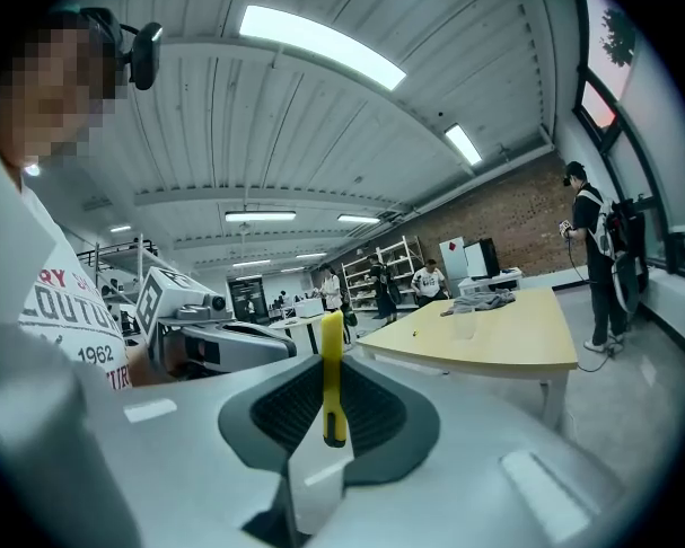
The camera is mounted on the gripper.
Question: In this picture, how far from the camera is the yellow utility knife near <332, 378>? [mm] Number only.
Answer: 96

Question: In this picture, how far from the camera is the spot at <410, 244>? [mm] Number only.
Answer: 4748

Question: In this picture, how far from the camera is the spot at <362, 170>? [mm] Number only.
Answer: 2704

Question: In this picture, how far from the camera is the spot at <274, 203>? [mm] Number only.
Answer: 3051

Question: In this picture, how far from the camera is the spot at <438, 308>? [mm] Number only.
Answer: 1277

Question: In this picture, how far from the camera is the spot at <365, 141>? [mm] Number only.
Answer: 2021

